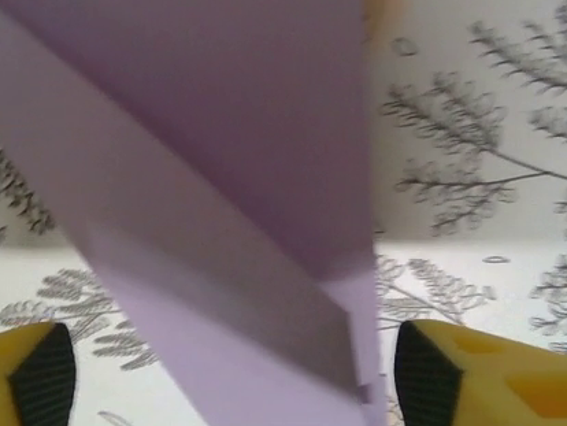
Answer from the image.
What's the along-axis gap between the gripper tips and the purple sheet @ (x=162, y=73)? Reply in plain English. The fingertips would come level with the purple sheet @ (x=162, y=73) after a forward move of 0.028 meters.
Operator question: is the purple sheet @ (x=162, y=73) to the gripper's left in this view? Yes
